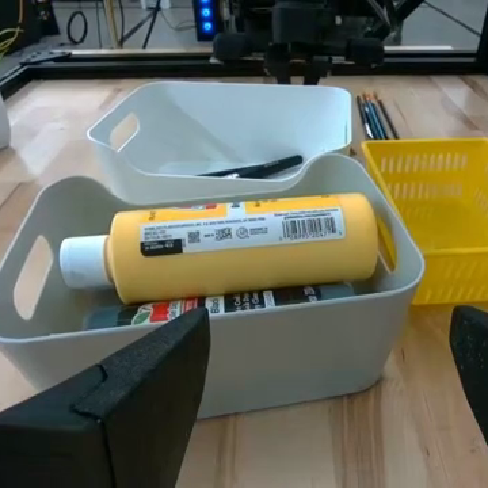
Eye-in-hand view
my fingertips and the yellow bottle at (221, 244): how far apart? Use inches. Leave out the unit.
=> 5
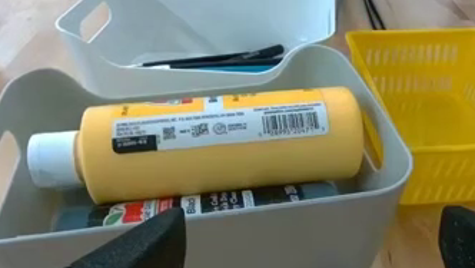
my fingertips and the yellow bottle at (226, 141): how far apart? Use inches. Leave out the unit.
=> 5
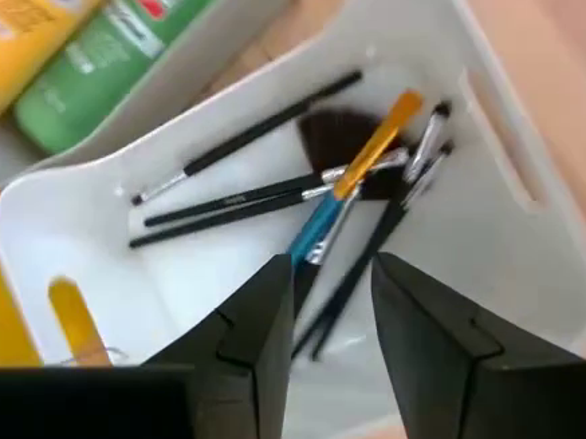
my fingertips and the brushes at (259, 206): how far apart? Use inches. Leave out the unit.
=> 5
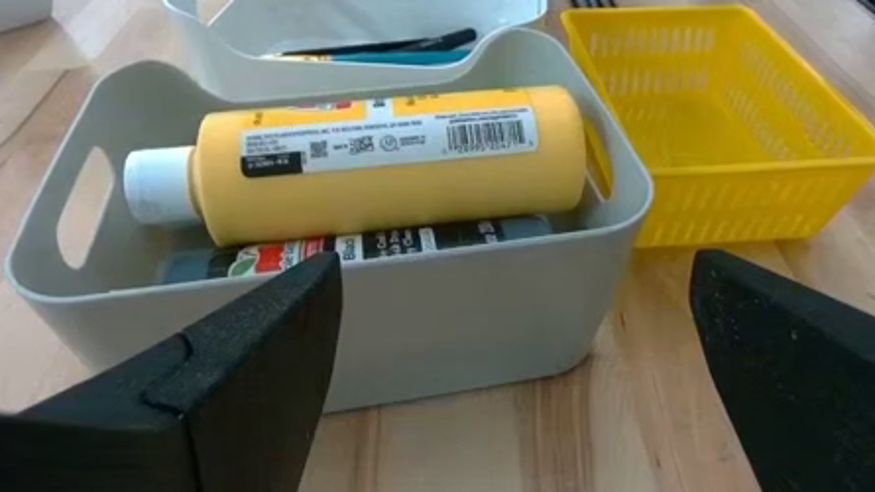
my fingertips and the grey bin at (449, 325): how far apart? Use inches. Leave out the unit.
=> 4
